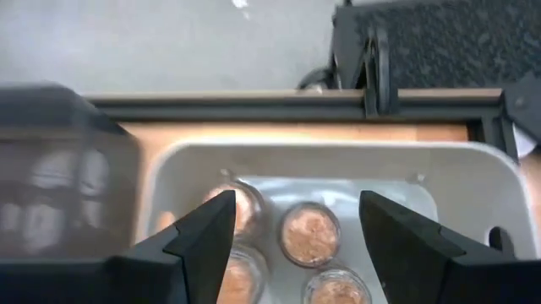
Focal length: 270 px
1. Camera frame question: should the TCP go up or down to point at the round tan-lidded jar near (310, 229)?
Needs to go down.
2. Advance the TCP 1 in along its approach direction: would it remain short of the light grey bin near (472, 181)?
yes
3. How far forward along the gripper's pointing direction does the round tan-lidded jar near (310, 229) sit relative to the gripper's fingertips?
Approx. 1.4 in.
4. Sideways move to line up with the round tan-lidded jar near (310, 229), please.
Looks like 0.5 in right.
